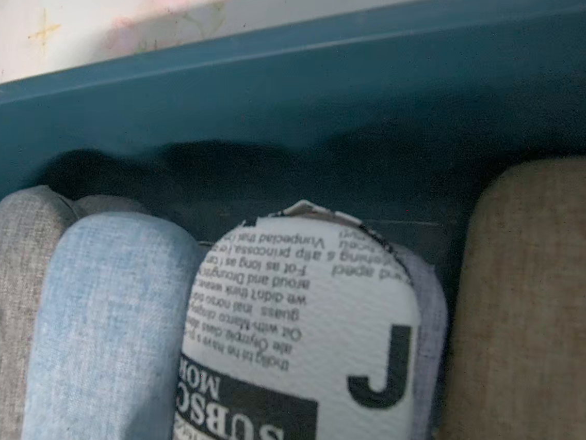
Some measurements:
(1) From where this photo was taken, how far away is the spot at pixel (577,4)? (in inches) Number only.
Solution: 3.1
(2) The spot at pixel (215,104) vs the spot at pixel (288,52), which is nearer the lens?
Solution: spot at pixel (288,52)
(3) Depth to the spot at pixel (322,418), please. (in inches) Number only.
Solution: 2.8
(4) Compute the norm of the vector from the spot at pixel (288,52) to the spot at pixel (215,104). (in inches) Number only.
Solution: 1.3
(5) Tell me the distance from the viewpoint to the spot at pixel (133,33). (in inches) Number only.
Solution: 8.4
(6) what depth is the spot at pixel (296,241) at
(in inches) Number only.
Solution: 3.2
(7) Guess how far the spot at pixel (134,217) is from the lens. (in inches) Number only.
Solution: 4.0
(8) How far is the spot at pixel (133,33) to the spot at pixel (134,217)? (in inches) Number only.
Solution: 6.3
